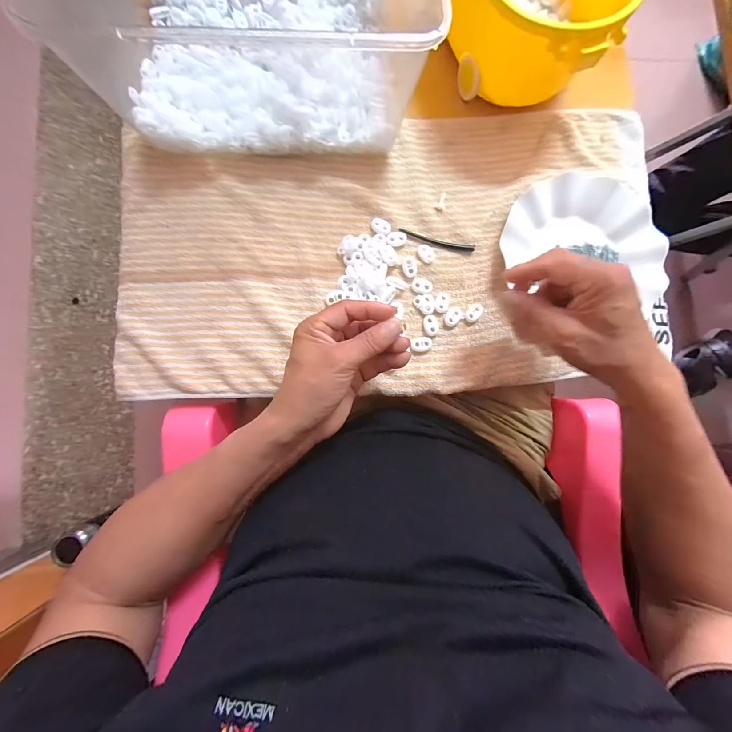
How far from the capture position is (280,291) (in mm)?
350

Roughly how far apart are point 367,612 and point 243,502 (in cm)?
13.9

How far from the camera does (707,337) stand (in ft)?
3.013

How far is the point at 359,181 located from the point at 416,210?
72 millimetres

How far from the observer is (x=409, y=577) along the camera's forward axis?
226 millimetres

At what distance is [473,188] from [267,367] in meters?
0.309

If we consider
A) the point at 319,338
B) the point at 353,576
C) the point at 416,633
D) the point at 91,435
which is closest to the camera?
the point at 416,633

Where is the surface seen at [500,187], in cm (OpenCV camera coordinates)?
(15.5, -20.7, 38.2)

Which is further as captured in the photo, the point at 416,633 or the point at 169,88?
the point at 169,88

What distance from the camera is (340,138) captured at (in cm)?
34.5

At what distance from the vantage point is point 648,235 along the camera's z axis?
373 millimetres

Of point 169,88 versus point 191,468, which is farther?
point 169,88

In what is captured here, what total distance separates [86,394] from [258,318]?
0.739m

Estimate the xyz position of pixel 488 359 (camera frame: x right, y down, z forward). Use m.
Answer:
(0.134, -0.008, 0.360)

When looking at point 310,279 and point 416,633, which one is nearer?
point 416,633

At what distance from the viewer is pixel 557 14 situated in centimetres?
37.3

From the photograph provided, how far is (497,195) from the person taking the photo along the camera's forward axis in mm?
381

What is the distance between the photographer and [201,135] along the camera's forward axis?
1.102 feet

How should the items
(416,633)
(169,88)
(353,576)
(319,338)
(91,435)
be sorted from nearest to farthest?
(416,633) → (353,576) → (319,338) → (169,88) → (91,435)

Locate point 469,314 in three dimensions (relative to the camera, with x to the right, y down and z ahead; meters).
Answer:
(0.113, -0.056, 0.360)

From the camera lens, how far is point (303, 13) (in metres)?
0.359

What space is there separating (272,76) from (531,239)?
329 mm

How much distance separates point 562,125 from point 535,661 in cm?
52.1
